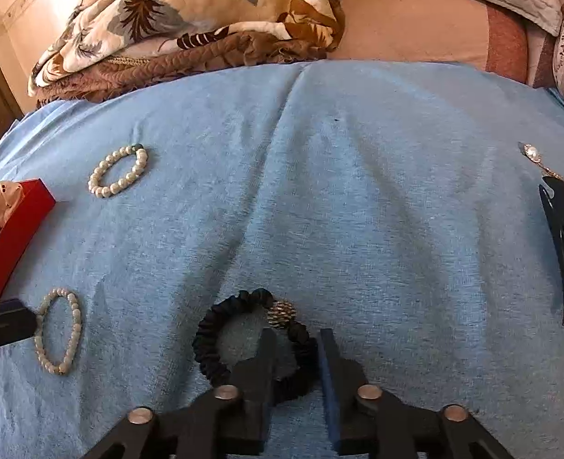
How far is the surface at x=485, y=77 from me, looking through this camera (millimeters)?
300mm
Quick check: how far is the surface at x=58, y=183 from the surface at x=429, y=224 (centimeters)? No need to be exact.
38cm
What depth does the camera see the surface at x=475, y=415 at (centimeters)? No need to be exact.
8cm
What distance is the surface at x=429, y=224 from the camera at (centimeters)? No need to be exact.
15cm
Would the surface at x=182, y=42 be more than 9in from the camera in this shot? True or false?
true
